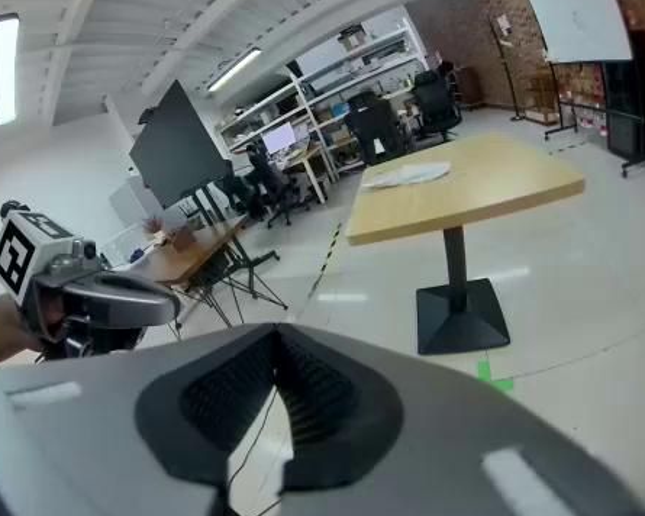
Operator: How far apart are pixel <128, 315> and pixel <102, 61> in real space, point to point?
Robot: 10.2 ft
Operator: Which is at a greater distance from the camera, pixel <351, 58> or pixel <479, 228>?
Robot: Pixel <351, 58>
Operator: So which is further, pixel <176, 170> or pixel <335, 167>?
Robot: Pixel <335, 167>
